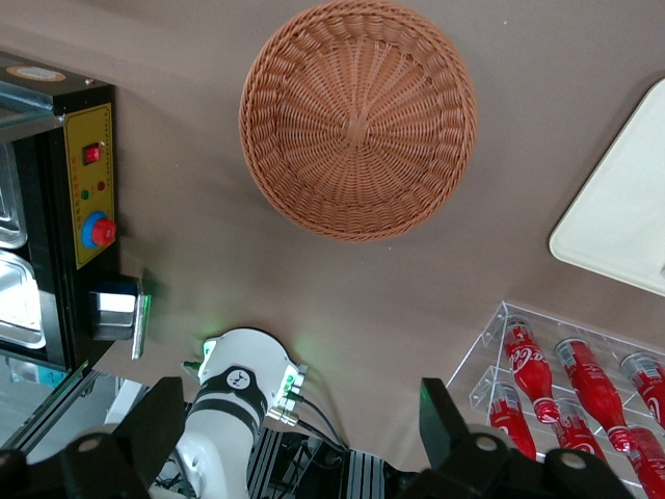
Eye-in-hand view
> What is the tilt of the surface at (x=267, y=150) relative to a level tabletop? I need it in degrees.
63
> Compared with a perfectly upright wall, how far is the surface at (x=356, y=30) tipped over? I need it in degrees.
35
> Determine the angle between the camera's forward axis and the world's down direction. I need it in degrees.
29
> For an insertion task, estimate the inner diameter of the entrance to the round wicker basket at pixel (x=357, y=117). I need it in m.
0.274
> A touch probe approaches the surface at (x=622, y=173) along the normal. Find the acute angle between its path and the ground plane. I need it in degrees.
89
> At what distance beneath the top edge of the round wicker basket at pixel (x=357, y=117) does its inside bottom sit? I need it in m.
0.043
